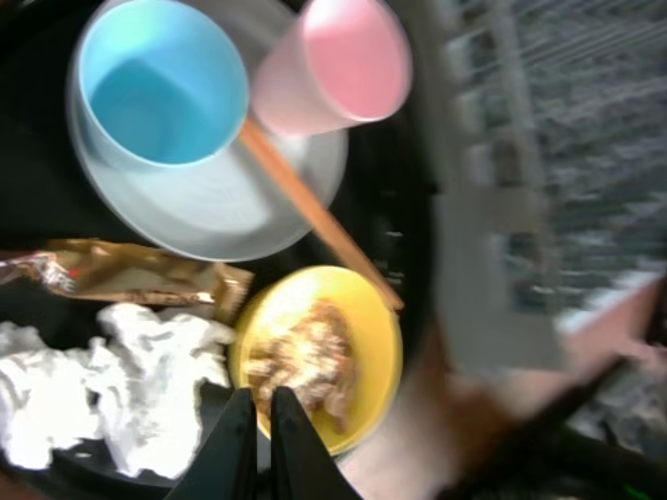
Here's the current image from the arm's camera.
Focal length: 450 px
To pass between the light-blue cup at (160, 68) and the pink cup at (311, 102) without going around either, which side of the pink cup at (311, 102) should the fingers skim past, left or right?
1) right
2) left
2
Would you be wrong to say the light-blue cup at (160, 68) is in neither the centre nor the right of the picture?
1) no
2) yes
1
